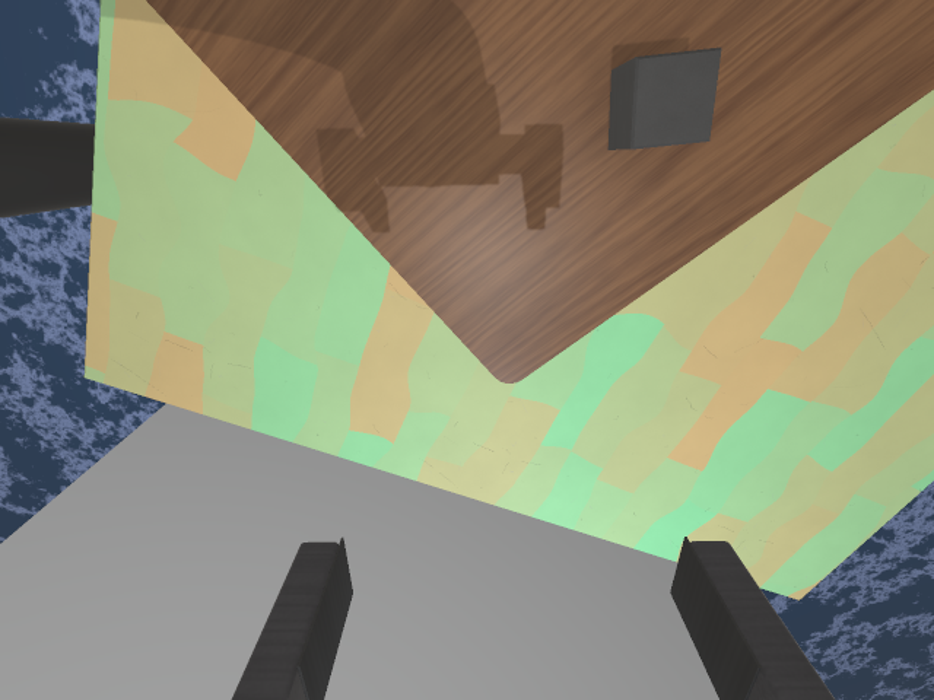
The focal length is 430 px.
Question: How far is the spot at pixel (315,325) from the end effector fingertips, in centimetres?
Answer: 29.0 cm

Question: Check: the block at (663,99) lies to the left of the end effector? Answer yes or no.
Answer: No

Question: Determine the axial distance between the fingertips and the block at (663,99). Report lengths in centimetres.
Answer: 20.4 cm

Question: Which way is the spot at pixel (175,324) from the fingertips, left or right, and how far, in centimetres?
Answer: Left by 25.8 cm

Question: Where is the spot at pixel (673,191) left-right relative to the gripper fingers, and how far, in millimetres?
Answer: Right by 137 mm

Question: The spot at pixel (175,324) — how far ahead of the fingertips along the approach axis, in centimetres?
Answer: 25.0 cm

